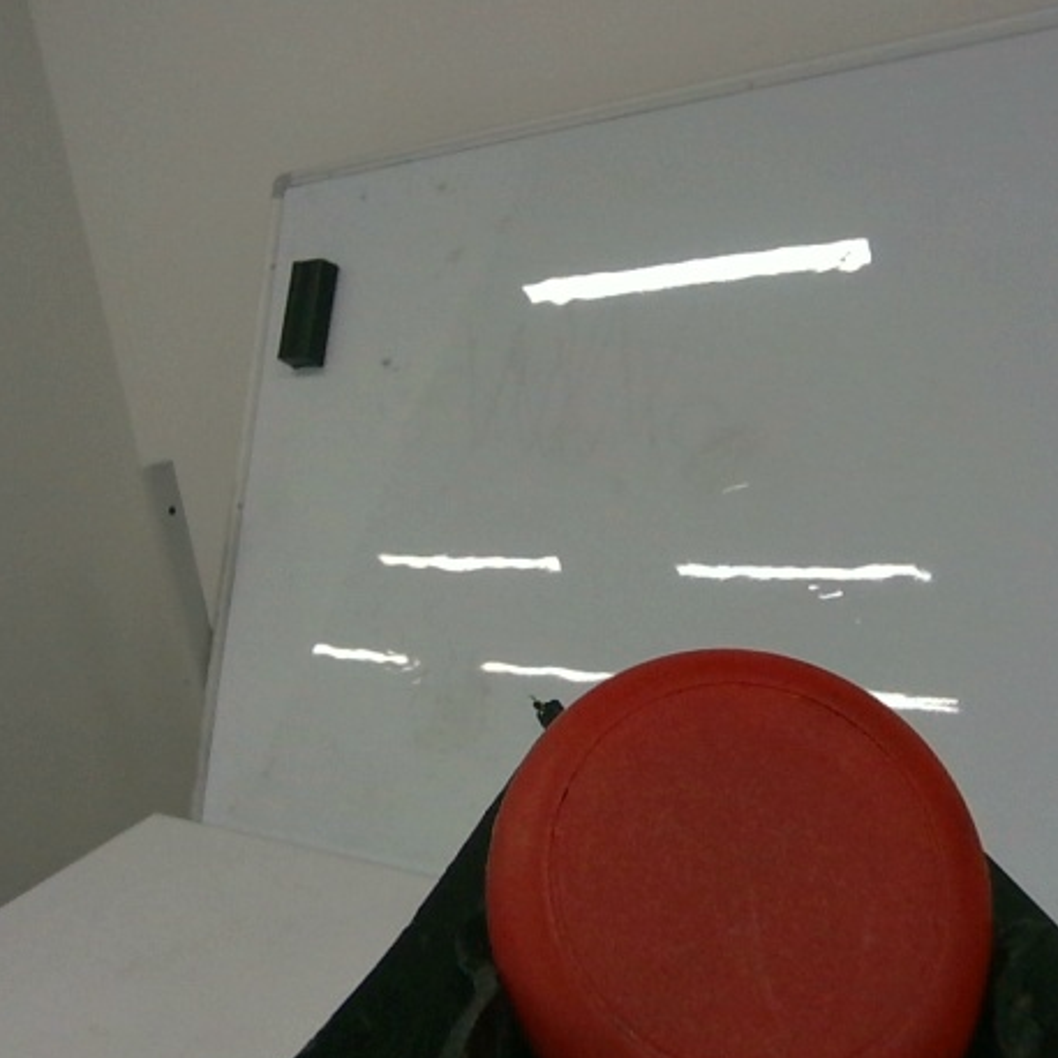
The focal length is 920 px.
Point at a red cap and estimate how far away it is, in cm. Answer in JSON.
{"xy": [740, 888], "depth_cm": 6.7}
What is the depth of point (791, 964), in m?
0.06
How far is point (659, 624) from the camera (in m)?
0.84
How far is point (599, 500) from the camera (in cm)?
88.6
